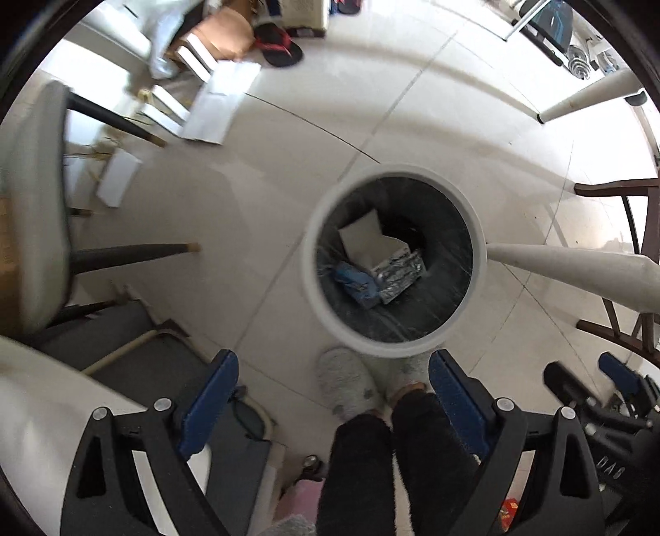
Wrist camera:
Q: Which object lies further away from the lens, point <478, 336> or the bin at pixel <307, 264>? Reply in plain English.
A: Of point <478, 336> and the bin at pixel <307, 264>, the more distant from the viewpoint is point <478, 336>.
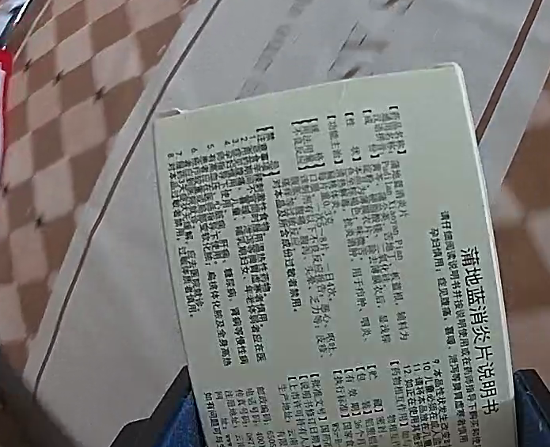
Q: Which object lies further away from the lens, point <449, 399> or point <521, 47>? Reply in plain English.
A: Of point <449, 399> and point <521, 47>, the more distant from the viewpoint is point <521, 47>.
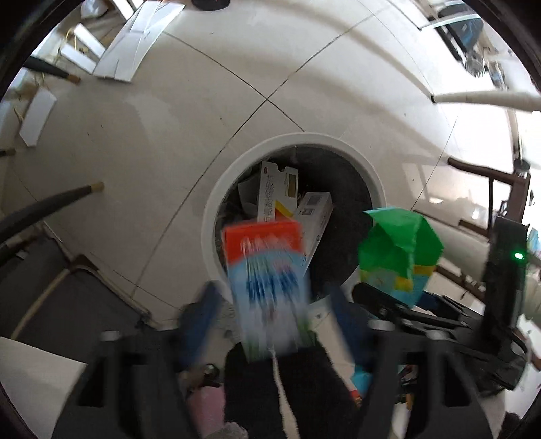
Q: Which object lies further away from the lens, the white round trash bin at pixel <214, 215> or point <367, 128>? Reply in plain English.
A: Of the white round trash bin at pixel <214, 215> and point <367, 128>, the more distant from the viewpoint is point <367, 128>.
